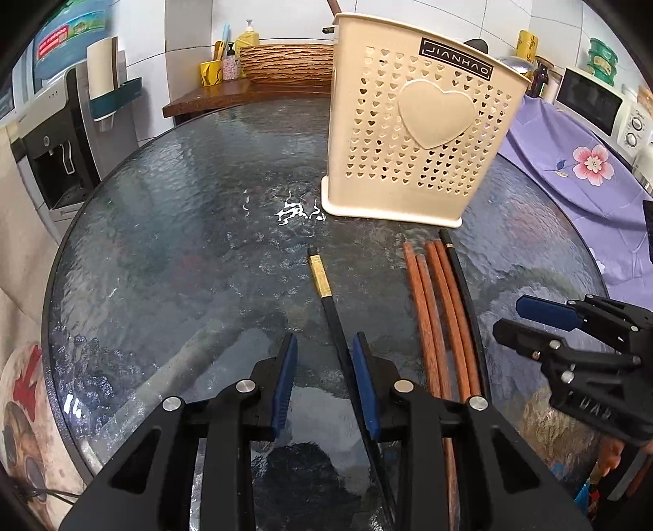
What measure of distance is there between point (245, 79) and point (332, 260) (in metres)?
0.967

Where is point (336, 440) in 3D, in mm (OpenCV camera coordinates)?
(5, 81, 103)

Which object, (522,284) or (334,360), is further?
(522,284)

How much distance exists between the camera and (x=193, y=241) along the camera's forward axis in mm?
175

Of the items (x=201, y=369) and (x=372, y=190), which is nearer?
(x=201, y=369)

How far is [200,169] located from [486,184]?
15.16 inches

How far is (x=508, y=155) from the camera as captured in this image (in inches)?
21.20

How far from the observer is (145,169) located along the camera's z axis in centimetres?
25.0

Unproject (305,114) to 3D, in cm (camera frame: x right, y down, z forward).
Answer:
(-3.8, -29.7, 39.5)

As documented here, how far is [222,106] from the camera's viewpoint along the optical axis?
54.1 cm

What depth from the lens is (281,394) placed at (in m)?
0.076

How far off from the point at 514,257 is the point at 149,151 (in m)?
0.509

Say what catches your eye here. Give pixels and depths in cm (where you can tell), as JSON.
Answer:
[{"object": "purple cloth", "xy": [571, 163]}, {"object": "utensil holder", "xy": [412, 135], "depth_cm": 14.4}, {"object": "black chopstick", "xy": [326, 294], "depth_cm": 15.4}]

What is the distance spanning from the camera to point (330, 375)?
125 mm

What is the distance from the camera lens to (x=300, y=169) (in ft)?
0.825

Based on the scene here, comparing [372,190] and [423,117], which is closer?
[423,117]

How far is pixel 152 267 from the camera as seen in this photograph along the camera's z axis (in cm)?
15.6

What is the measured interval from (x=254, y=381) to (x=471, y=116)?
197 millimetres
